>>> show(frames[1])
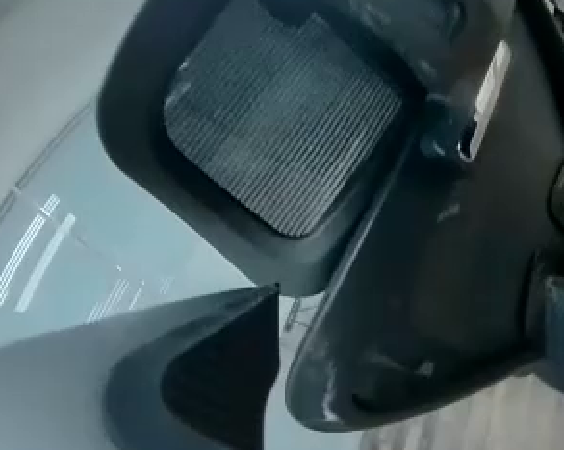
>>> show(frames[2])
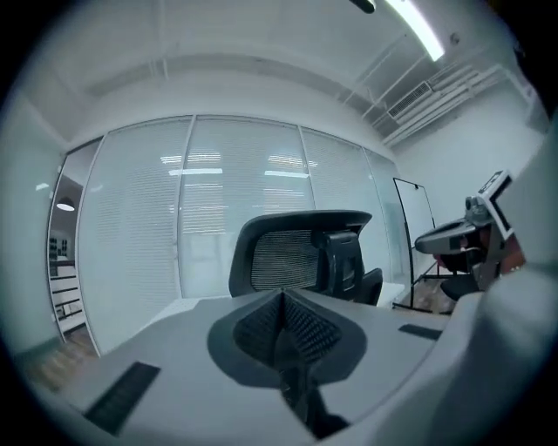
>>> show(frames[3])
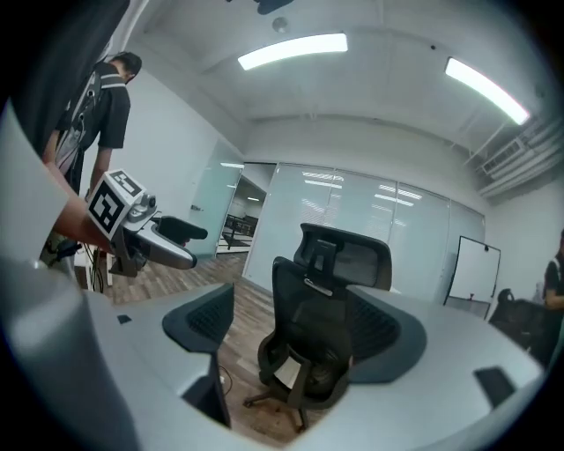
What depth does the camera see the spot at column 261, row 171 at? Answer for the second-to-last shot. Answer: 1031 mm
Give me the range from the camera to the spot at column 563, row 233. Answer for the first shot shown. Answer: 304 mm
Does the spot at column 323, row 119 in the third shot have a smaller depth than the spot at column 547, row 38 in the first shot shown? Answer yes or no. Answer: no
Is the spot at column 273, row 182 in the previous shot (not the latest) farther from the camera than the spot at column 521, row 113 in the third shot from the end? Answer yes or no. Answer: yes
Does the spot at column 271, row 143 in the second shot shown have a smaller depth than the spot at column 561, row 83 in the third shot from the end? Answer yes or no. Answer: no
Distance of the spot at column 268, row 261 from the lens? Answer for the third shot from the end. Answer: 197 mm
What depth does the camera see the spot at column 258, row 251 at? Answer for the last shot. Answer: 2286 mm
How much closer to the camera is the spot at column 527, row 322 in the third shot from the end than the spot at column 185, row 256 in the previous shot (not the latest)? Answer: 449 mm
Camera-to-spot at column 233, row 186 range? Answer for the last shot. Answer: 2744 mm
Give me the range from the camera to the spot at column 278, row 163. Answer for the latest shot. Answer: 2438 mm
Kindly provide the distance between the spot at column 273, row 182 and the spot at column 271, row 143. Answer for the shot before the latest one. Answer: 411 mm
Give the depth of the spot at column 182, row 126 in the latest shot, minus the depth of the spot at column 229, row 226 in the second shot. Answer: 668 mm
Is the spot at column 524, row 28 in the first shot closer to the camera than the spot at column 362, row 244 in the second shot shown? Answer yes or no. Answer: yes
